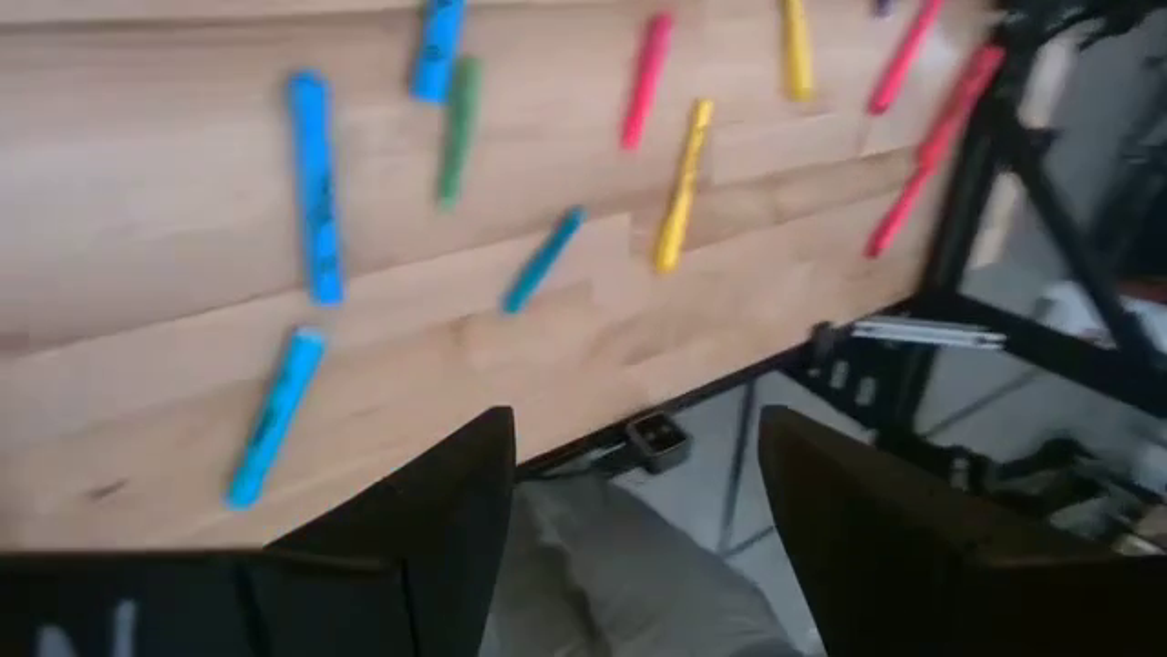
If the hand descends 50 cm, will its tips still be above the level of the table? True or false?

False.

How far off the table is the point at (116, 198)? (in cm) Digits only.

0.0

